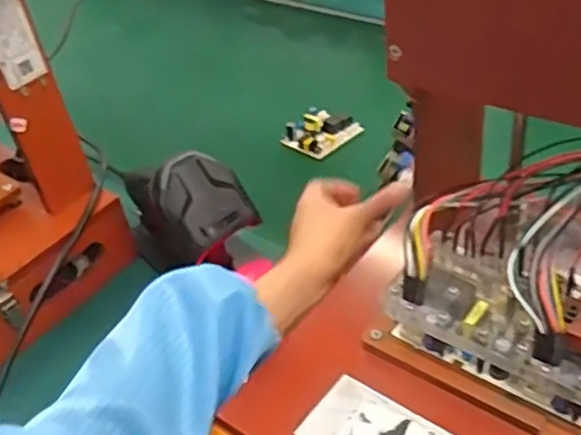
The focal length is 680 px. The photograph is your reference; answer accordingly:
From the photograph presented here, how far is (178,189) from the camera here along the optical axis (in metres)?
0.546

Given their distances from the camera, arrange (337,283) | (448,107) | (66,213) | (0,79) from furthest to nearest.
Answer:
(66,213) → (0,79) → (337,283) → (448,107)

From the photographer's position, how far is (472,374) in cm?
39.3

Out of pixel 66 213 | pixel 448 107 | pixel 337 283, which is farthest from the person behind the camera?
pixel 66 213

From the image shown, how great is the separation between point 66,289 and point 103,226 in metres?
0.067

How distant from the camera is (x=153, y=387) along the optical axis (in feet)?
1.323

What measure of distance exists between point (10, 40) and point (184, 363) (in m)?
0.288

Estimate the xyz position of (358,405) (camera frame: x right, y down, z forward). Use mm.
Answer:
(40, 111, 397)

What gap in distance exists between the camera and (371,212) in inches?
20.17

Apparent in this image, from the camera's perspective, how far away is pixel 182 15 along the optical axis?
1.215 metres

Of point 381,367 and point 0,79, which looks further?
point 0,79

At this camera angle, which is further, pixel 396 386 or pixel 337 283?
pixel 337 283

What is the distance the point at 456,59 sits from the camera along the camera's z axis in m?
0.369

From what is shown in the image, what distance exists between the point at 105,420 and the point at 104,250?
0.880 feet

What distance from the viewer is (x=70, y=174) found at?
609 millimetres

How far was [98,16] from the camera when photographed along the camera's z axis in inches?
46.84

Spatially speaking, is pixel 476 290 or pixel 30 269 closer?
pixel 476 290

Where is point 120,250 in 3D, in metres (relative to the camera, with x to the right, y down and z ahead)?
(-0.159, 0.031, 0.639)

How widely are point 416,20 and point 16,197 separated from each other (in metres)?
0.424

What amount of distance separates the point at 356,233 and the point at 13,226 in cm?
32.0

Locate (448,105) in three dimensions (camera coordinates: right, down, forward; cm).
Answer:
(9.2, -6.5, 39.2)

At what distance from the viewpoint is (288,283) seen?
0.471 m

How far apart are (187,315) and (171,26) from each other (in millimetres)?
898
